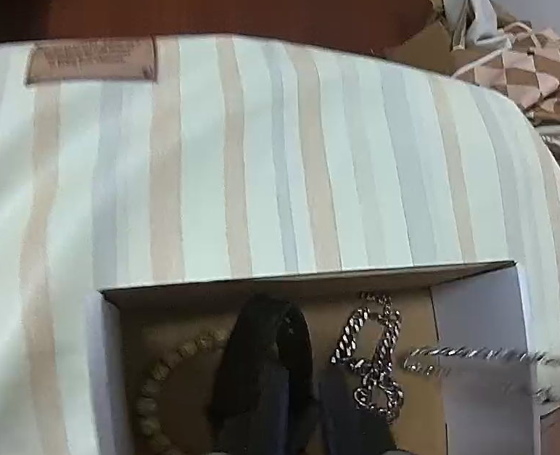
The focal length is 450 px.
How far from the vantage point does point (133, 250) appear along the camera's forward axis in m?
0.202

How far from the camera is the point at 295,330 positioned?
0.483 feet

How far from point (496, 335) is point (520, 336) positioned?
1.6cm

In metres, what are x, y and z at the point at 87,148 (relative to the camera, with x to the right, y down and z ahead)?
(-0.097, -0.041, 0.207)

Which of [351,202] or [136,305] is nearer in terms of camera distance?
[136,305]

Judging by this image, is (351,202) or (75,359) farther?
(351,202)

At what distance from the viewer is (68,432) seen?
6.83 inches

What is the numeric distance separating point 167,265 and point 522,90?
1.832 ft

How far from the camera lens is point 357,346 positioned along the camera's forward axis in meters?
0.223

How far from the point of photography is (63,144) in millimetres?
204

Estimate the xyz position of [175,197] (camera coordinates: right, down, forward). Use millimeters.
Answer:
(-52, -15, 215)

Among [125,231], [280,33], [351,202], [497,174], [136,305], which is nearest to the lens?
[136,305]

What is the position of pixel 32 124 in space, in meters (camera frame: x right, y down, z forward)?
(-0.128, -0.055, 0.200)

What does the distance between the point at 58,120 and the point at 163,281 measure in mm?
100

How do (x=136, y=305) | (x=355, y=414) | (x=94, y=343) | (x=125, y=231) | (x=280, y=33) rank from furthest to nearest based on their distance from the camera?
(x=280, y=33), (x=125, y=231), (x=136, y=305), (x=94, y=343), (x=355, y=414)

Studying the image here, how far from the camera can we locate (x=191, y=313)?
0.202 m

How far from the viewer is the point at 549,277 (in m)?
0.273

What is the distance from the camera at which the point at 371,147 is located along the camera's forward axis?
258 mm

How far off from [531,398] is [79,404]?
20.8 cm

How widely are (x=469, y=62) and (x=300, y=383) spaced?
2.128ft

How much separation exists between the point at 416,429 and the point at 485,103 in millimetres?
231

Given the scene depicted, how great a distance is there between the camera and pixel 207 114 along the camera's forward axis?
0.231 metres

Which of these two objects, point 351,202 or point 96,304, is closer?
point 96,304
